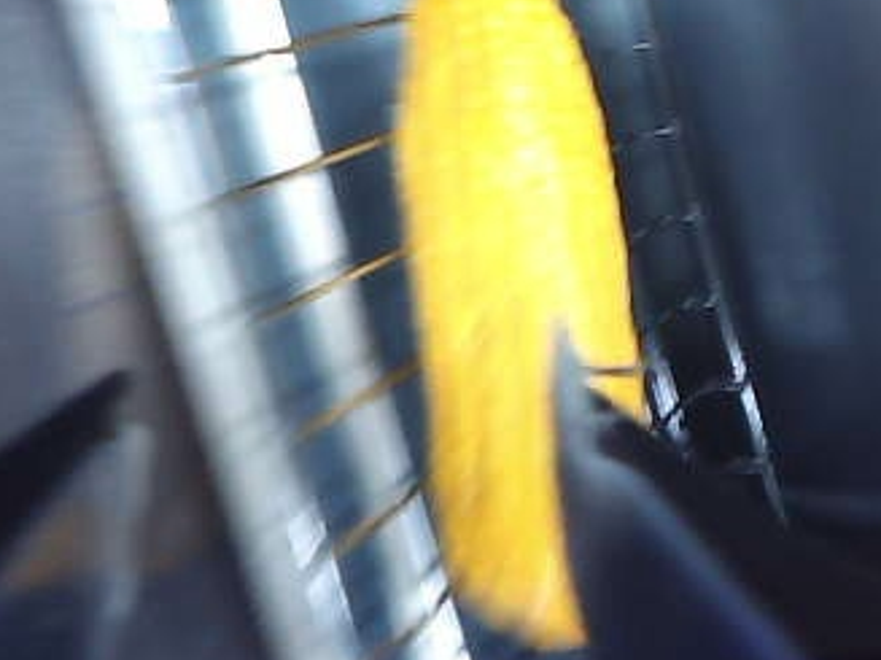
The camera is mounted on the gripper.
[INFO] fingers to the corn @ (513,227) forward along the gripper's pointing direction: 96 mm
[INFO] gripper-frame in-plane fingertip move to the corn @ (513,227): right by 31 mm, then down by 22 mm
